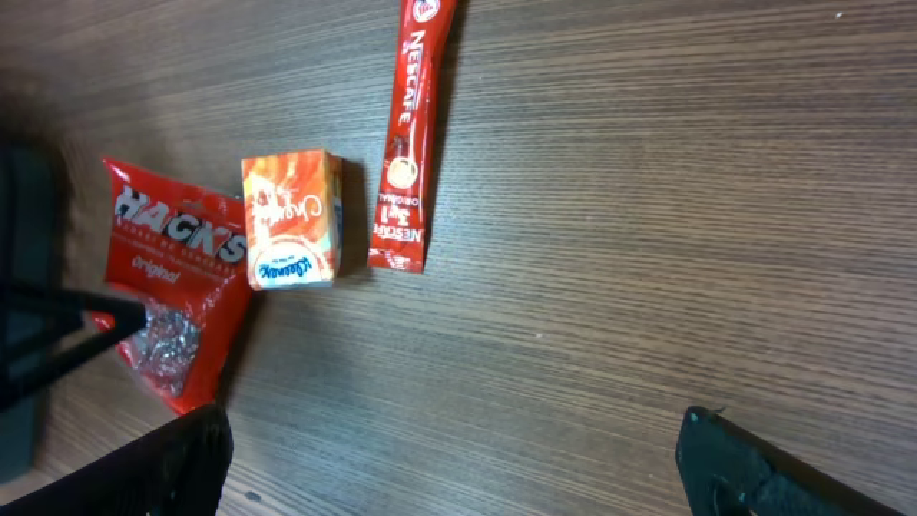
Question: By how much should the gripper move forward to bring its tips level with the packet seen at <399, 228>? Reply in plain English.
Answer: Roughly 162 mm.

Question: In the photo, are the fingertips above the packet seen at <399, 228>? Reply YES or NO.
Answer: NO.

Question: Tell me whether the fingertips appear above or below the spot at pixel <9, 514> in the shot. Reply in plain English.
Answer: In the shot, the fingertips are above the spot at pixel <9, 514>.

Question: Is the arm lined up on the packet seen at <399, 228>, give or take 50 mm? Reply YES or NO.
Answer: YES

